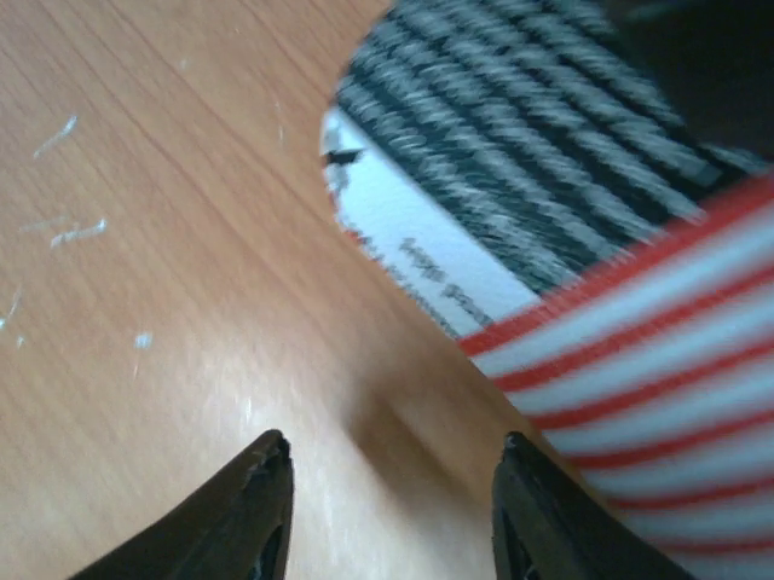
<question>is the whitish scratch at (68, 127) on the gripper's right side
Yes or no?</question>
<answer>no</answer>
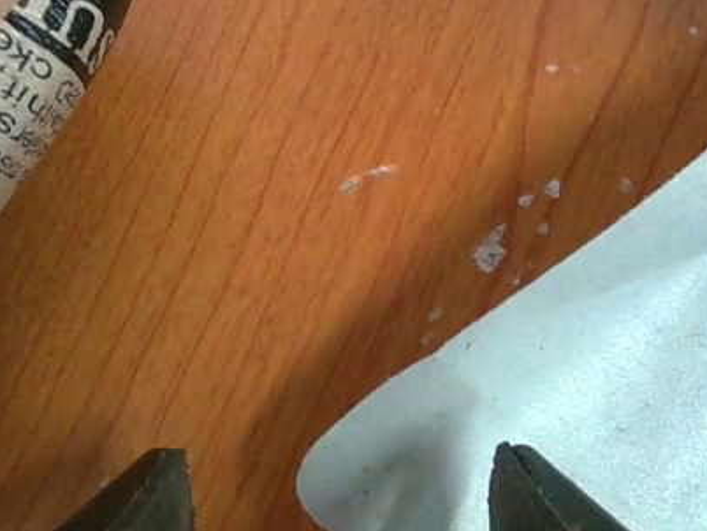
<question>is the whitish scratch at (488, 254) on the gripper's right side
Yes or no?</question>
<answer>yes</answer>
